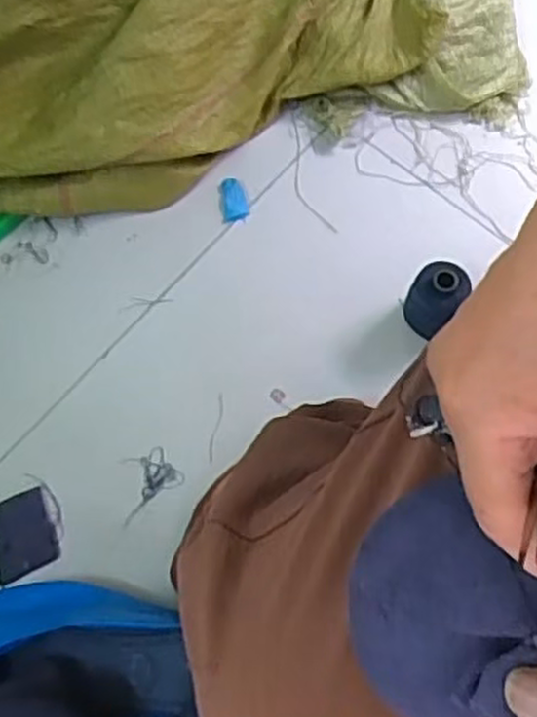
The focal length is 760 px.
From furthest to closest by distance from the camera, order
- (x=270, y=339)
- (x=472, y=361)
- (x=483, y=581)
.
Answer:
(x=270, y=339), (x=483, y=581), (x=472, y=361)

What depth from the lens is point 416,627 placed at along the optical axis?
255 millimetres

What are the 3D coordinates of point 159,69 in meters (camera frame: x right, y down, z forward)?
(-0.115, -0.307, 0.796)

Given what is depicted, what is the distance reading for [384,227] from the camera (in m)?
0.84

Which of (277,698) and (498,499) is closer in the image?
(498,499)

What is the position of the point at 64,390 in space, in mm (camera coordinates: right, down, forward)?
(-217, 32, 851)

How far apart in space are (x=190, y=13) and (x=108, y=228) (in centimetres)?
25.8

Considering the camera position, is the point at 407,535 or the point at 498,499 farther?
the point at 407,535

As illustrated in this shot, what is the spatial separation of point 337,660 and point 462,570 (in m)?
0.06

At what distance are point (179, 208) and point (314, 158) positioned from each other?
0.552ft

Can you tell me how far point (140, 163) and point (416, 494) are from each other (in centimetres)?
64.6

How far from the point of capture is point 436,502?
0.886 ft

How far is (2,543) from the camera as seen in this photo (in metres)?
0.80

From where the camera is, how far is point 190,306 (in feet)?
2.77

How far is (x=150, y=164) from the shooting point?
838 mm

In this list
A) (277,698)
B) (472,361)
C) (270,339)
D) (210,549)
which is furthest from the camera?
(270,339)

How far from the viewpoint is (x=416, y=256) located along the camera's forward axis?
32.36 inches

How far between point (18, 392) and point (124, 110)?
323 mm

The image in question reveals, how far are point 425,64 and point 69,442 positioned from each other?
0.57m

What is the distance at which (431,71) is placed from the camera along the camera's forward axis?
851 millimetres

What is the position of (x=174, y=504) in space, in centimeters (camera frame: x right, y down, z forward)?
(-9.2, 14.5, 79.1)

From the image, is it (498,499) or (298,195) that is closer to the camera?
(498,499)

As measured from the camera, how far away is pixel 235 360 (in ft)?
2.69
